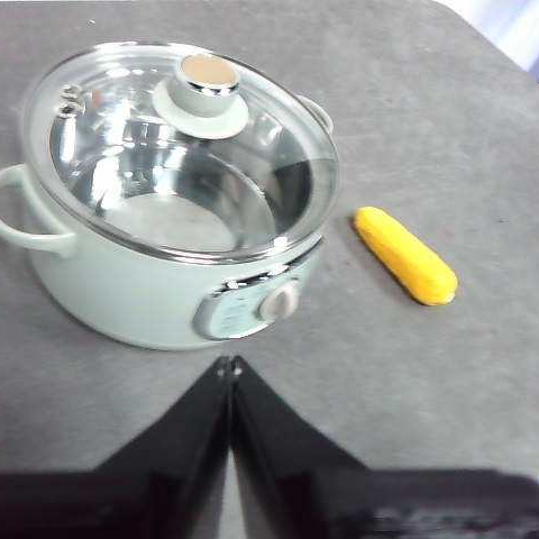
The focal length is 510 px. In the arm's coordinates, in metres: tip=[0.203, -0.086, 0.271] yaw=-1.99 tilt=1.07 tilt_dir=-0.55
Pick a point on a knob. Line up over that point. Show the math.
Knob: pixel (280, 303)
Going straight down, the gripper lands: below the image
Error right in the image ~ 0.078 m
Error up in the image ~ 0.159 m
Image right, in the arm's axes = (cos(yaw), sin(yaw)) = (cos(-1.99), sin(-1.99)) = (-0.407, -0.913)
Image up, in the arm's axes = (-sin(yaw), cos(yaw)) = (0.913, -0.407)
Move = error right * image right + error up * image up = 0.078 * (-0.407, -0.913) + 0.159 * (0.913, -0.407) = (0.113, -0.136) m
Target = tip + move = (0.203, -0.086) + (0.113, -0.136) = (0.316, -0.222) m
Distance to move = sqrt(0.113**2 + (-0.136)**2) = 0.177 m
Lined up before moving (within 0.02 m)? 0.177 >= 0.02, so no
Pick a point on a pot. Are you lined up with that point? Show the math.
Pot: pixel (177, 182)
Going straight down, the gripper lands: below the image
Error right in the image ~ -0.001 m
Error up in the image ~ 0.330 m
Image right, in the arm's axes = (cos(yaw), sin(yaw)) = (cos(-1.99), sin(-1.99)) = (-0.407, -0.913)
Image up, in the arm's axes = (-sin(yaw), cos(yaw)) = (0.913, -0.407)
Move = error right * image right + error up * image up = -0.001 * (-0.407, -0.913) + 0.330 * (0.913, -0.407) = (0.302, -0.133) m
Target = tip + move = (0.203, -0.086) + (0.302, -0.133) = (0.505, -0.219) m
Distance to move = sqrt(0.302**2 + (-0.133)**2) = 0.330 m
Lined up (within 0.02 m)? 0.330 >= 0.02, so no
